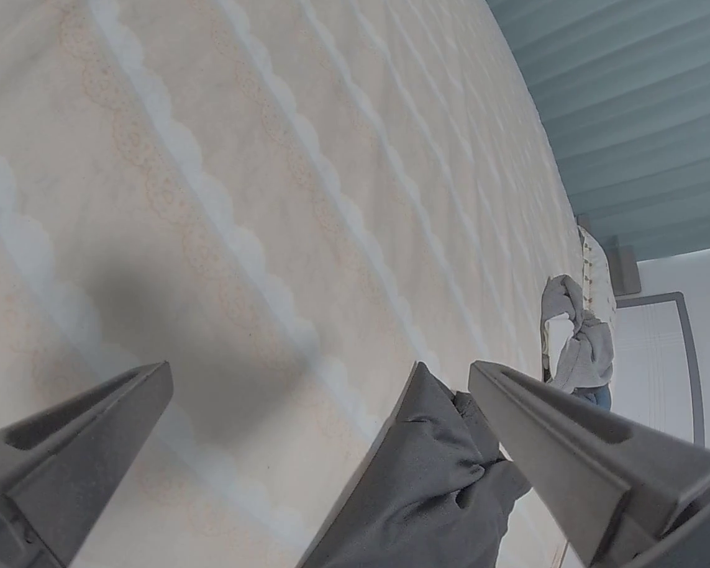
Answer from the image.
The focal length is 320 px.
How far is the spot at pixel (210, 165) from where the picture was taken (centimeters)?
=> ~13.4cm.
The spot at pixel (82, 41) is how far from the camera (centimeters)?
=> ~8.3cm.
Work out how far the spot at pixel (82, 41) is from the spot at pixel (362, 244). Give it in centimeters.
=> ~19.1cm.
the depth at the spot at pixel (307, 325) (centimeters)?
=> ~17.4cm.
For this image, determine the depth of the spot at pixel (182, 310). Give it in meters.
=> ~0.124m.
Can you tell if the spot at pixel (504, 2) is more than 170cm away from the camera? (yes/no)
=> No.
